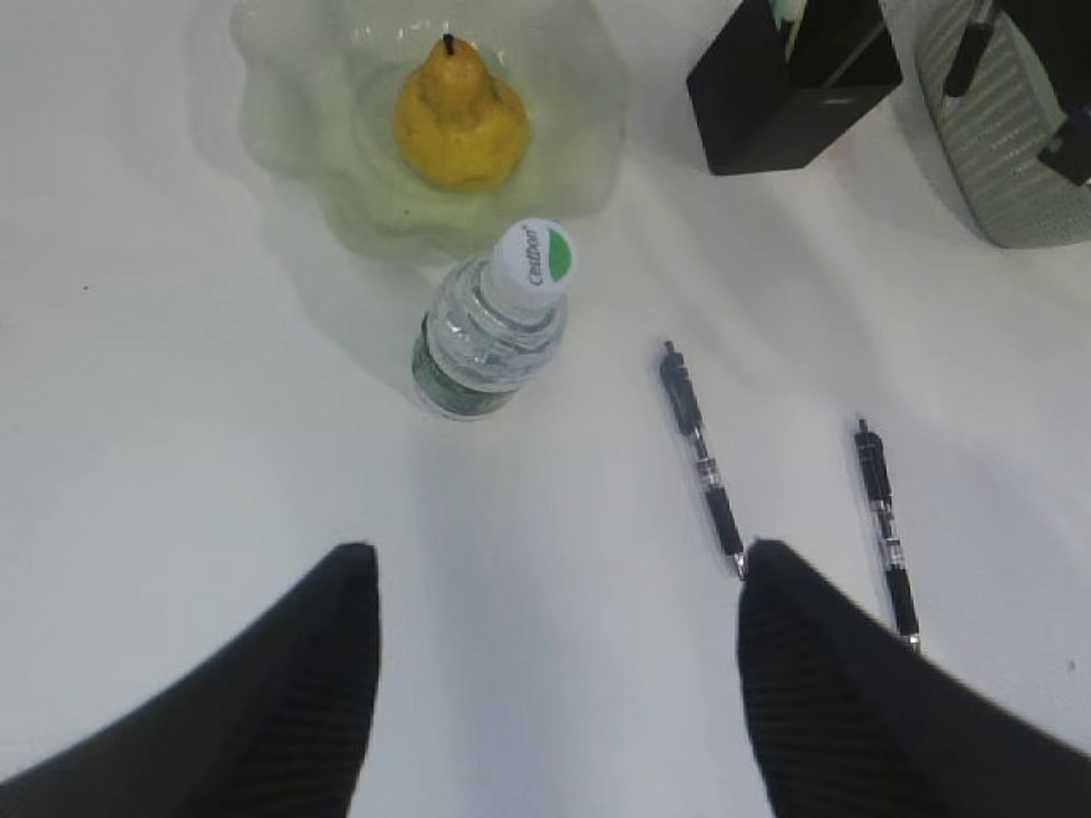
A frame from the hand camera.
Query: How wide is the pear where the fingers would close on it?
[A] 2.0 cm
[B] 7.3 cm
[C] 1.0 cm
[D] 3.8 cm
Result: [B] 7.3 cm
Query: Quick one: depth of the bottle?
[A] 33.8 cm
[B] 72.7 cm
Result: [A] 33.8 cm
Query: Quick one: depth of the black pen holder?
[A] 5.9 cm
[B] 12.0 cm
[C] 49.0 cm
[D] 24.2 cm
Result: [C] 49.0 cm
Query: Can you tell how far the pear is from the camera?
[A] 44.4 cm
[B] 88.7 cm
[C] 22.3 cm
[D] 177.1 cm
Result: [A] 44.4 cm
